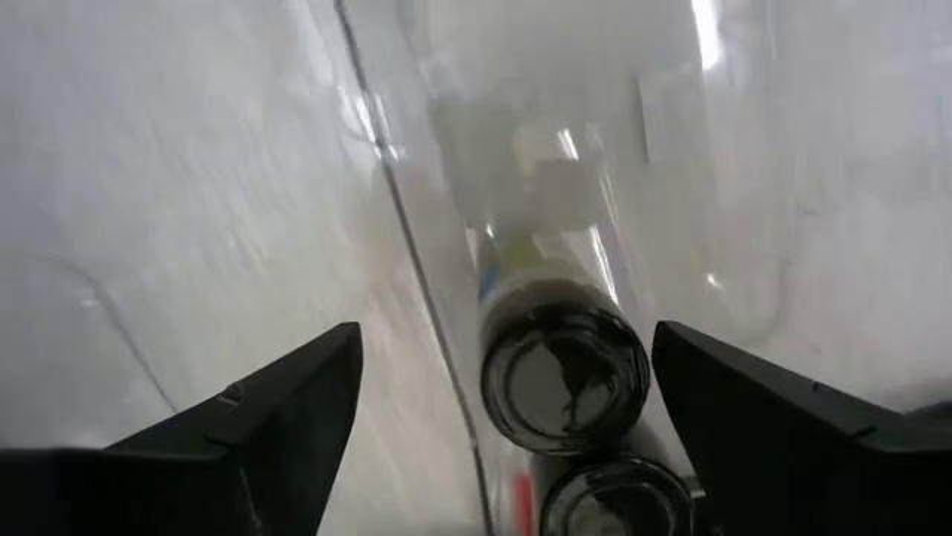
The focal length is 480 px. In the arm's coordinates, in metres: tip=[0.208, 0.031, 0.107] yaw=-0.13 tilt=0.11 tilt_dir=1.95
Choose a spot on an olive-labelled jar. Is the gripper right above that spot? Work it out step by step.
Olive-labelled jar: pixel (567, 372)
Where the gripper would land: (518, 323)
Offset right in the picture ≈ 0.013 m
Offset up in the picture ≈ -0.011 m
Picture right, in the arm's axes = (cos(yaw), sin(yaw)) = (cos(-0.13), sin(-0.13)) = (0.992, -0.130)
Picture up, in the arm's axes = (-sin(yaw), cos(yaw)) = (0.130, 0.992)
Move = offset right × picture right + offset up × picture up = 0.013 × (0.992, -0.130) + (-0.011) × (0.130, 0.992) = (0.011, -0.013) m
Goal = tip + move = (0.208, 0.031) + (0.011, -0.013) = (0.219, 0.018) m
Distance to move = √(0.011² + (-0.013)²) = 0.017 m
Lined up (within 0.02 m)? 0.017 < 0.02, so yes
